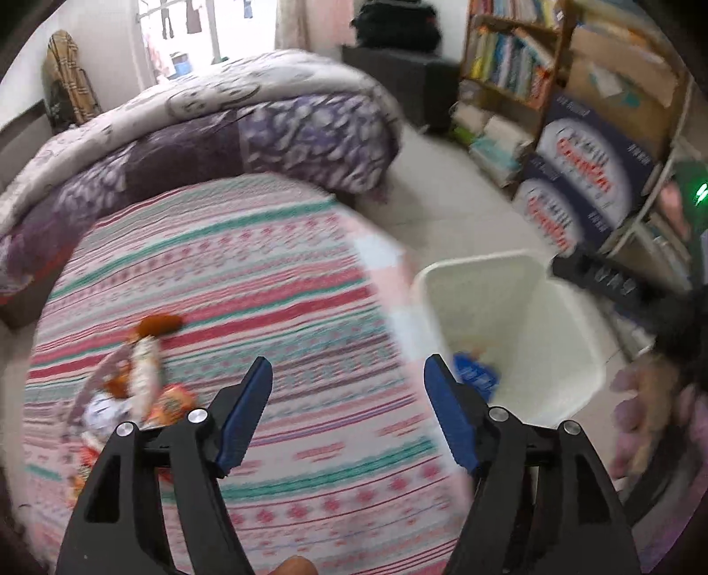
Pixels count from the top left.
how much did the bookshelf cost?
Can't tell from a photo.
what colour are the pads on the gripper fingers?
The pads are dark blue.
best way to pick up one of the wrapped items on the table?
Close the gripper slowly and squeeze lightly so the wrapper doesn't tear and the contents don't get crushed.
What's the camera's distance to the bin at (553, 309)?
About 308 mm
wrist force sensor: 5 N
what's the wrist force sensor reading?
The wrist force sensor reads 5 N.
